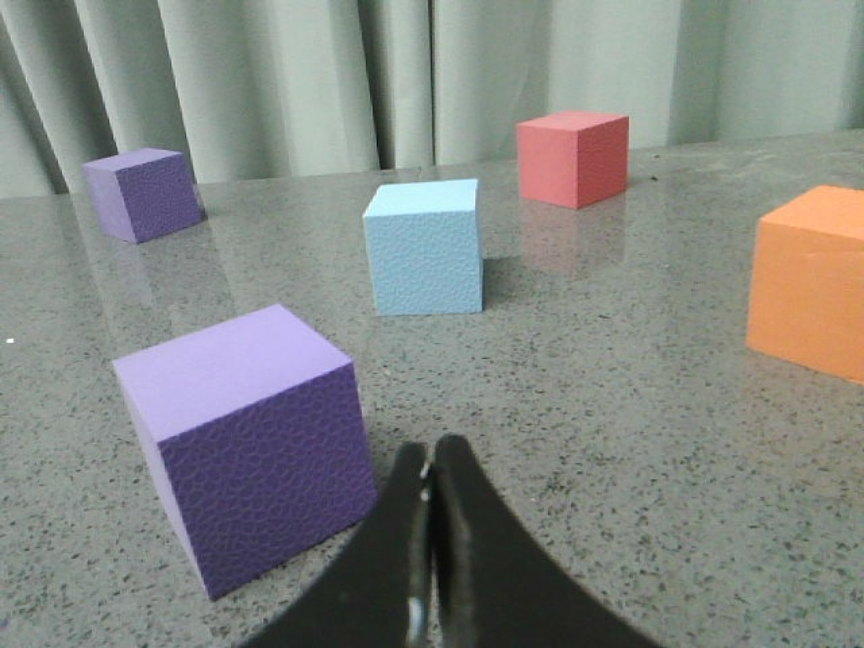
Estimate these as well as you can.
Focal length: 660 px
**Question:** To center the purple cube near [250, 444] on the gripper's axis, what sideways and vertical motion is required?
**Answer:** Left by 5.6 cm, then down by 3.5 cm.

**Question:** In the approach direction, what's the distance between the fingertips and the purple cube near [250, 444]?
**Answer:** About 7.1 cm.

